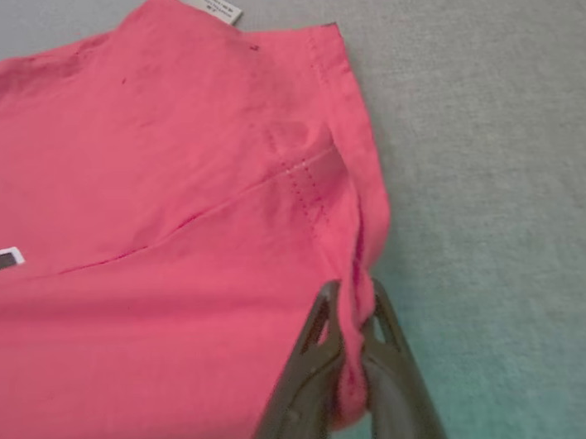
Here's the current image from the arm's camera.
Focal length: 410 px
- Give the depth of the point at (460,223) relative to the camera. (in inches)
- ~6.0 in.
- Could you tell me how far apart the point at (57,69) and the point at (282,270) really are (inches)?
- ~7.4 in.
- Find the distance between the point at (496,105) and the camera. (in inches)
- ~6.8 in.
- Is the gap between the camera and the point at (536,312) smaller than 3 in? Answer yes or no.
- No.
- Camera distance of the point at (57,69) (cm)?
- ~24.6 cm.
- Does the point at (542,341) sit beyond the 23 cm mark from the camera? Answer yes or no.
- No.
